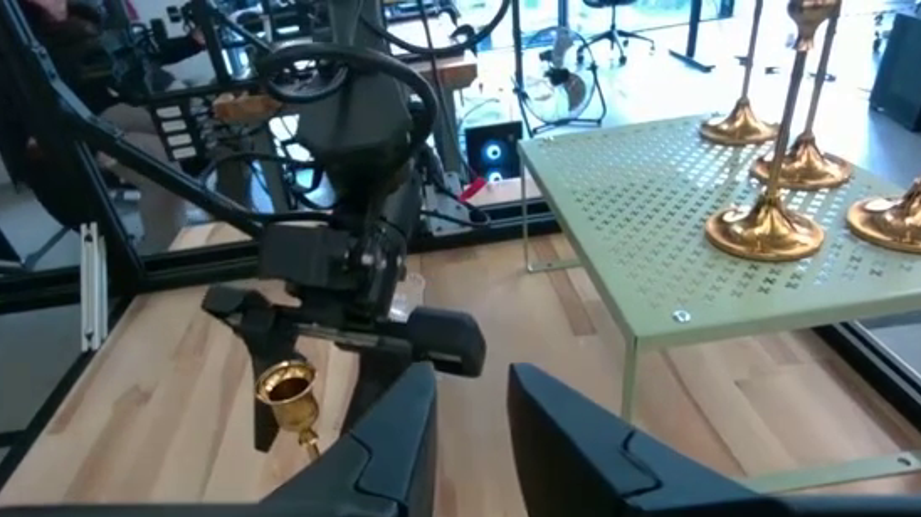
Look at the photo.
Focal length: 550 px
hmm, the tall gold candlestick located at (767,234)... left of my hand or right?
right

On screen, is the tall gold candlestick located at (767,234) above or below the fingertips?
above

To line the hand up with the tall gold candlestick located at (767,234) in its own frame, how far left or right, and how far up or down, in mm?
right by 197 millimetres, down by 24 millimetres

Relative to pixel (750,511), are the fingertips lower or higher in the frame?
higher

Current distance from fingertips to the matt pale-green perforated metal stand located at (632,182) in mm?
386 millimetres

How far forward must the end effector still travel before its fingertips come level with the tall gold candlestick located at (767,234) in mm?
232 millimetres

